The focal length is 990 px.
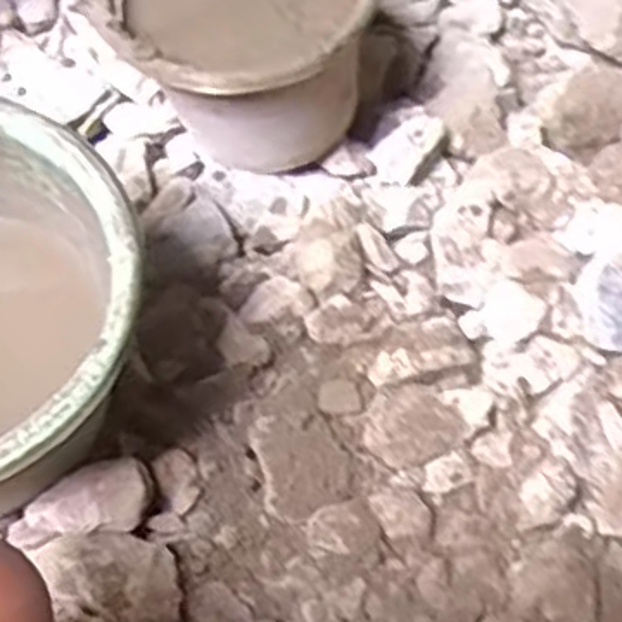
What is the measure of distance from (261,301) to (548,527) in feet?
0.96

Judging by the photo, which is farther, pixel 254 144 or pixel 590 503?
pixel 254 144

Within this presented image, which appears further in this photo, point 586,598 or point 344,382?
point 344,382

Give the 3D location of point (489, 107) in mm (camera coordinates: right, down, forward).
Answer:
(173, -197, 946)

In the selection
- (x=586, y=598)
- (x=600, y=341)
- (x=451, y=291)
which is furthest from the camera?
(x=451, y=291)

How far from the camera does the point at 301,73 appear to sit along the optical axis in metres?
0.76

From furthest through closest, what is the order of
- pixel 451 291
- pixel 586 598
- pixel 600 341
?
pixel 451 291
pixel 600 341
pixel 586 598

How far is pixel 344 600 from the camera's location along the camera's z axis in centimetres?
69.8

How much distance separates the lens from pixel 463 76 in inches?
37.70

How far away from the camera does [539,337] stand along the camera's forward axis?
792mm

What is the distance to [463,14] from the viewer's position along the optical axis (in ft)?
3.49

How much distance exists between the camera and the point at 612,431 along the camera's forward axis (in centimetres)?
73.0

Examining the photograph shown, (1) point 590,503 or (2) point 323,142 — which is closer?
(1) point 590,503

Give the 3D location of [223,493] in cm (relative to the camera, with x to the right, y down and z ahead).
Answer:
(-6.4, 13.5, 74.3)

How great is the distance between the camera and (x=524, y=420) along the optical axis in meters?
0.76

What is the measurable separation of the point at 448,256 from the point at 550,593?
30.1 centimetres

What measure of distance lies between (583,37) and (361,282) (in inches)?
14.80

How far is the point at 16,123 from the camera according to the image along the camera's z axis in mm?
662

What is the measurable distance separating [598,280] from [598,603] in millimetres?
238

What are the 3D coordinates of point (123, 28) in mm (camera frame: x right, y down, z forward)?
(-154, -232, 814)

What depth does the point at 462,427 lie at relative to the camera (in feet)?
2.45

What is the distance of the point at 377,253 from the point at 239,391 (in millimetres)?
177

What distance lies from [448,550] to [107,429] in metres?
0.27
